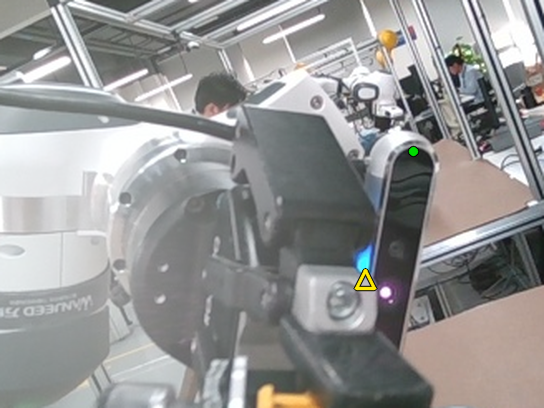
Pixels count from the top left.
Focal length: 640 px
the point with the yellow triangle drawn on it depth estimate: 14.6 centimetres
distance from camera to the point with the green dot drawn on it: 23.3 centimetres
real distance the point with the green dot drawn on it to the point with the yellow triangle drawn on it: 9.9 centimetres
